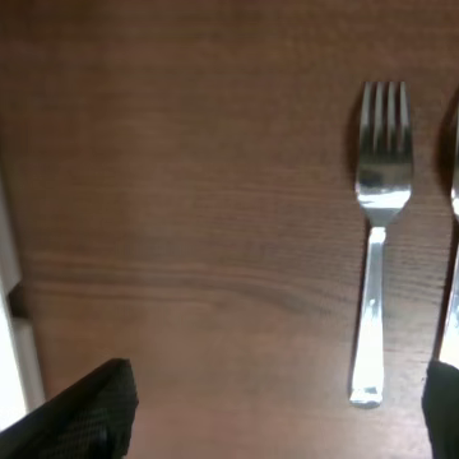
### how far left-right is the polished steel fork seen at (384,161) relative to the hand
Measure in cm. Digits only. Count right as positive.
5.3

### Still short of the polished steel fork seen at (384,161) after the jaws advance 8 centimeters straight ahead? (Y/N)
Y

